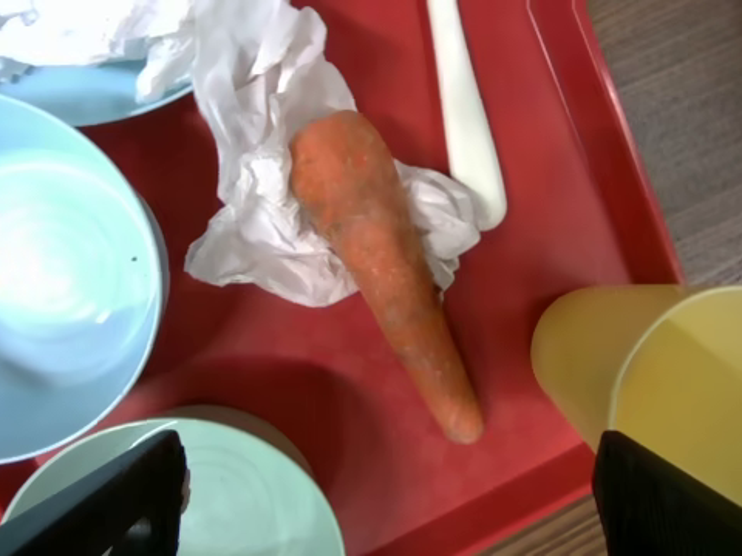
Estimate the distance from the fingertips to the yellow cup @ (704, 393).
Approximately 5.9 in.
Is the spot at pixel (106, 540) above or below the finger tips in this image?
Below.
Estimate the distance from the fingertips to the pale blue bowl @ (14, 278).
Approximately 7.3 in.
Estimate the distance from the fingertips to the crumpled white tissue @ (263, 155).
Approximately 4.6 in.
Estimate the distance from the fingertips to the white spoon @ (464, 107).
Approximately 6.1 in.
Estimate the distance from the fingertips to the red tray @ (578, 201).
Approximately 6.6 in.
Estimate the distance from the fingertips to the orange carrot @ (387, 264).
Approximately 3.8 in.
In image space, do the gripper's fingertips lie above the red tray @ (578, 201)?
No.
